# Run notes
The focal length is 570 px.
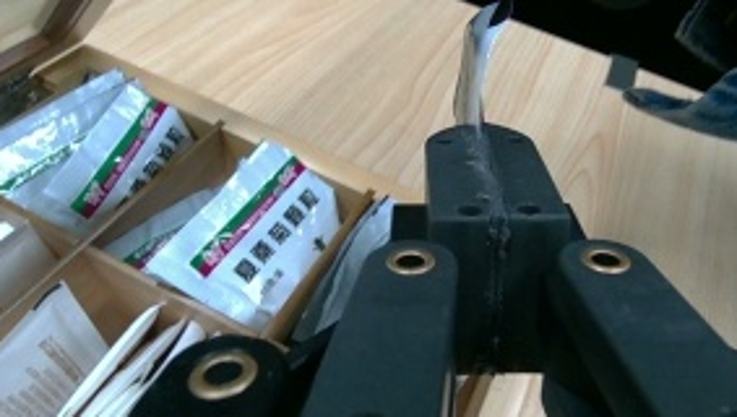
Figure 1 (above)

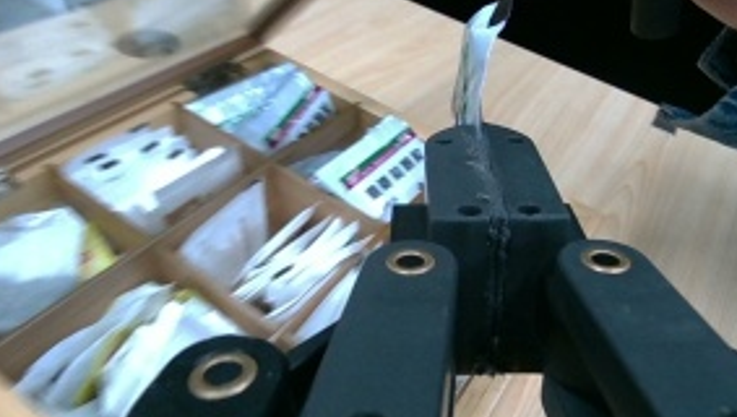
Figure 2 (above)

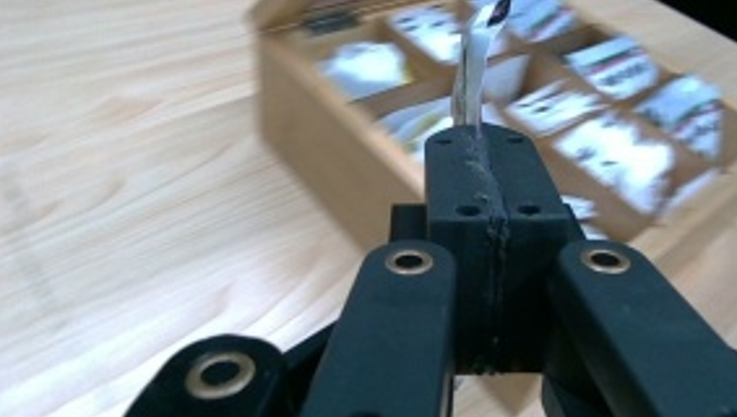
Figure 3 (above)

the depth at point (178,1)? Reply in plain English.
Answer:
The estimated depth of point (178,1) from the camera is 0.481 m.
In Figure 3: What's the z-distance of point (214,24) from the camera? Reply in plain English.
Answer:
Point (214,24) sits 0.461 m from the camera.
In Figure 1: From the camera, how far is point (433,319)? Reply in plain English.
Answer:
In camera coordinates, point (433,319) has a depth of 0.064 m.
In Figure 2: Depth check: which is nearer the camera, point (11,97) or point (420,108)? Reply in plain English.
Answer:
Looking at point (11,97) and point (420,108), the camera sits closer to point (11,97).
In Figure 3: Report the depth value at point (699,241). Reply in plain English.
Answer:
By my estimate, point (699,241) is 0.290 m from the camera.
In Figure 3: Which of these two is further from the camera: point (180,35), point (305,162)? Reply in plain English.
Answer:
Of the pair point (180,35) and point (305,162), the one farther out is point (180,35).
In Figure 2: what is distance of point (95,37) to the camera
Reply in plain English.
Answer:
The camera is separated from point (95,37) by 0.270 m.
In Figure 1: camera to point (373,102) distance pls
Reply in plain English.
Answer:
The photo places point (373,102) at a depth of 0.369 m.
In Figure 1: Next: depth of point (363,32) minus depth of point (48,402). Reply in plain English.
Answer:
Behind point (48,402), at a greater camera distance, sits point (363,32), by 0.220 m.
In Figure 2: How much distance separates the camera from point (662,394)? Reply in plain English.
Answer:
The distance between the lens and point (662,394) is 0.050 m.
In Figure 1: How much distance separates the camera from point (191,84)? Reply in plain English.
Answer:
Relative to the camera, point (191,84) sits at a depth of 0.365 m.
